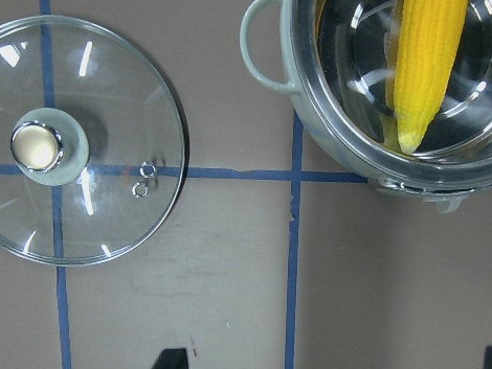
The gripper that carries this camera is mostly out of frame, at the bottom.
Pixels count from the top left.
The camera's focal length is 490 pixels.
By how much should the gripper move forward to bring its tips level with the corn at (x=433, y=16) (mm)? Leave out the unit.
255

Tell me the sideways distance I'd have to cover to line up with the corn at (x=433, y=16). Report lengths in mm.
right 85

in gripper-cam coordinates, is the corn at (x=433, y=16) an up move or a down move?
up

